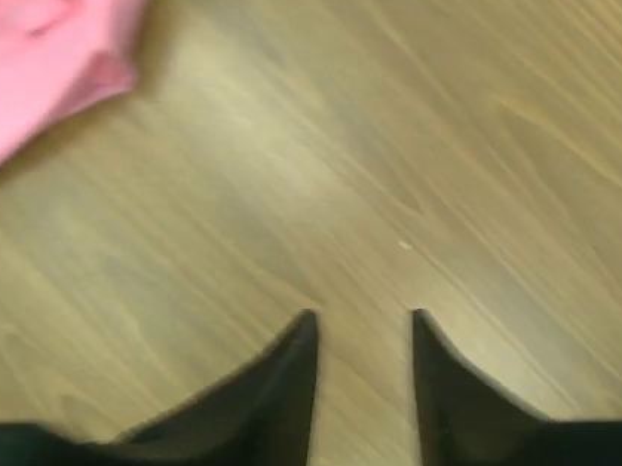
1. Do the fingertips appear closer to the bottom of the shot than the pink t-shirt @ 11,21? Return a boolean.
true
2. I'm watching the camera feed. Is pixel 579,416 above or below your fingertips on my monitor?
below
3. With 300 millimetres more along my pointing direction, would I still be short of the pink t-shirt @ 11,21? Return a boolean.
false
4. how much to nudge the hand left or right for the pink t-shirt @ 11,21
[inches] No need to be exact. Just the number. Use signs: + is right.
-7
